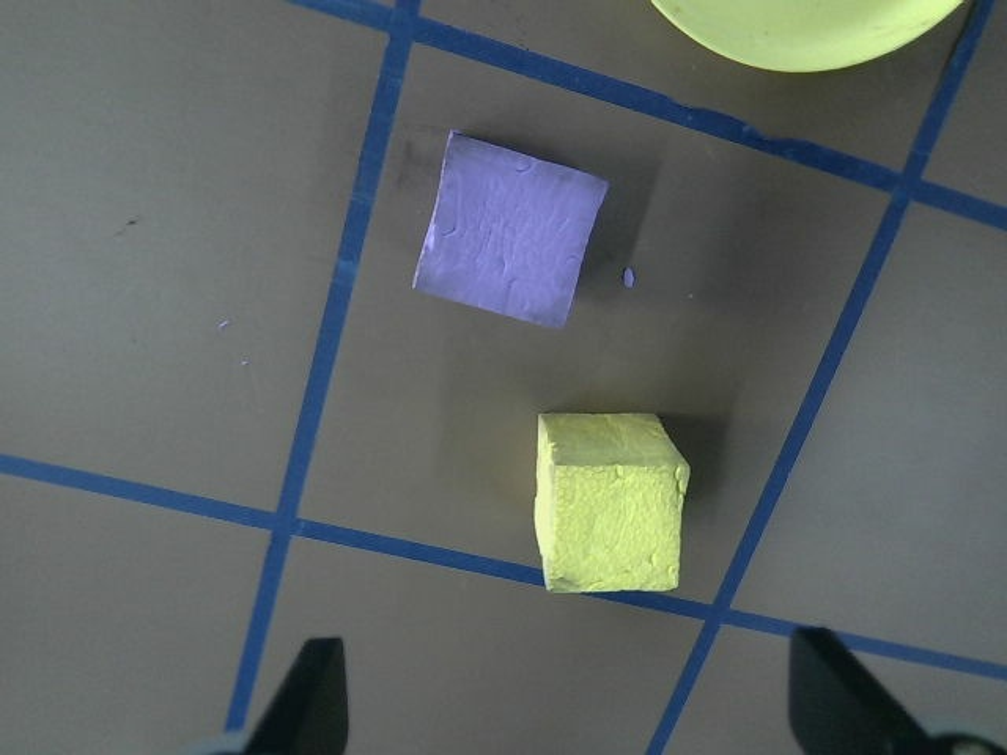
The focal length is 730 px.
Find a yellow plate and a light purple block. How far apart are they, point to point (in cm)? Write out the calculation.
Yellow plate: pixel (778, 35), depth ≈ 29.7 cm
Light purple block: pixel (512, 220), depth ≈ 26.6 cm
Difference across the image ≈ 13.7 cm
Depth difference = 29.7 − 26.6 = 3.1 cm
Straight-line distance = √(difference across the image² + depth difference²) = √(13.7² + 3.1²) = 14.0 cm
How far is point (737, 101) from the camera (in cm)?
31.6
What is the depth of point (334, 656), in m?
0.136
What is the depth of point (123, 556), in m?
0.365
